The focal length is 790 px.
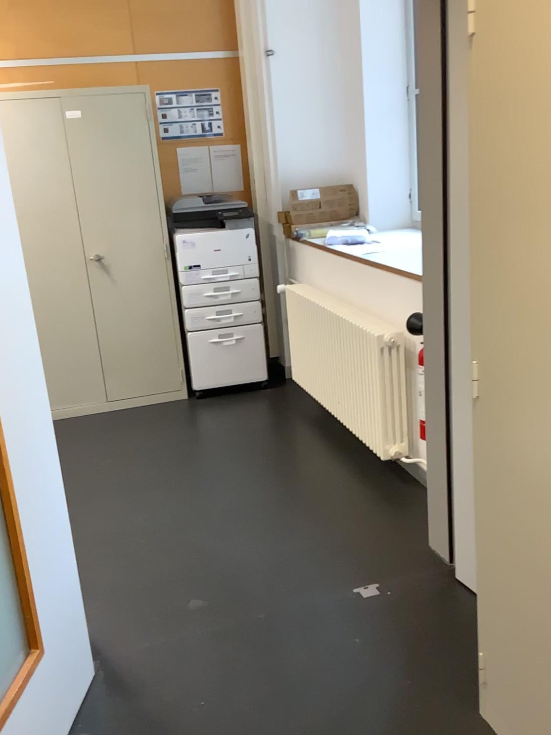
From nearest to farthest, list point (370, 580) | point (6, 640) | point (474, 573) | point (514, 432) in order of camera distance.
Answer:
point (514, 432)
point (6, 640)
point (474, 573)
point (370, 580)

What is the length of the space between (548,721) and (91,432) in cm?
330

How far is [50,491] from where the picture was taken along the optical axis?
2.16 meters

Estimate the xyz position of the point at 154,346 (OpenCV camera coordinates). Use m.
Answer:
(-0.76, -0.13, 4.98)

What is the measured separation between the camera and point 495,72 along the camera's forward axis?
1.58m

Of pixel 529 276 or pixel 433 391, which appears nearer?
pixel 529 276

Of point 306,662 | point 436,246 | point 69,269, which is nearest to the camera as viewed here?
point 306,662

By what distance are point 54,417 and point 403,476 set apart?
7.37ft

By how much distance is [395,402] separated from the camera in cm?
343

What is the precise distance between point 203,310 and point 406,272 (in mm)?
1582

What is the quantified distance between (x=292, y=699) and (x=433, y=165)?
65.7 inches

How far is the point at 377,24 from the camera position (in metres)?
4.68

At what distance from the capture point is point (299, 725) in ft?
6.99

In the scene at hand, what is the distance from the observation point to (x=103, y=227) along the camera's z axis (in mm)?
4705

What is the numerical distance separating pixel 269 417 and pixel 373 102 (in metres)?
2.01

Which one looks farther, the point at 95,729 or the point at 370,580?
the point at 370,580

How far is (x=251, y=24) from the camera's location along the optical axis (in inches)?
190

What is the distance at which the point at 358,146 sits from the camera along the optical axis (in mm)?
4879

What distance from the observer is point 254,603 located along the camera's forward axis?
108 inches

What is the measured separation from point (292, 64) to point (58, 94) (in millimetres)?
1404

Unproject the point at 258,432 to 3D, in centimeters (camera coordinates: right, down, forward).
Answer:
(-9, 36, 435)

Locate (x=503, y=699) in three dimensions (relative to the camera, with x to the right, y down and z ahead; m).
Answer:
(0.58, 0.84, 1.97)

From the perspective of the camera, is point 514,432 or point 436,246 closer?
point 514,432
